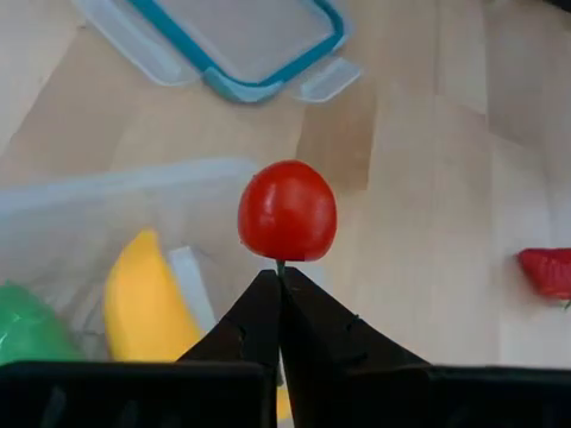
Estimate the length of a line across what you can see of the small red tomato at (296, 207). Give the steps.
True span ≈ 2.5 cm
Endpoints: (253, 251), (324, 180)
Apparent span = √((324 - 253)² + (251 - 180)²) = 100 px
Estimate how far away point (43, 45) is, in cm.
21.0
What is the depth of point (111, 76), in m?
0.215
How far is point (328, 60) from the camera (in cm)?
26.0
